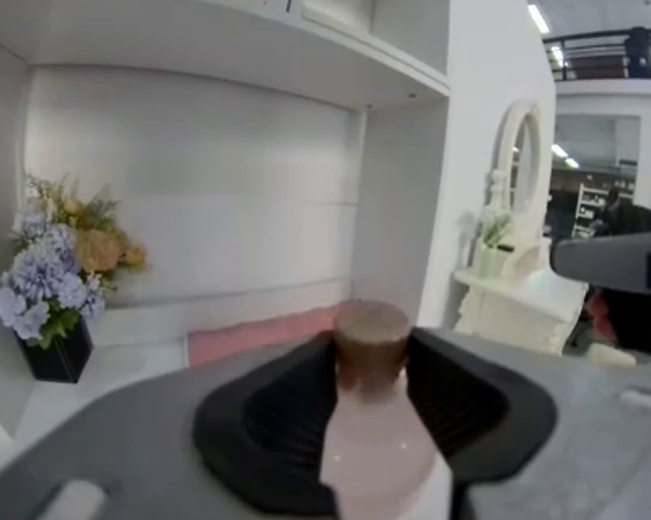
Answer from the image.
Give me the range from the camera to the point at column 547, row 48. 192.9 centimetres
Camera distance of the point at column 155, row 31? 19.9 centimetres
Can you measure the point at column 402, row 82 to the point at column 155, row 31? 36.4 centimetres
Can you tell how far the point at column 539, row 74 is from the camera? 97.6 centimetres
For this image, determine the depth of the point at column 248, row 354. 9.5 centimetres
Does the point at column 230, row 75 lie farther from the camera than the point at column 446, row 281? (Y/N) N
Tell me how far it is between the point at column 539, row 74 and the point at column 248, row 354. 210.5 centimetres
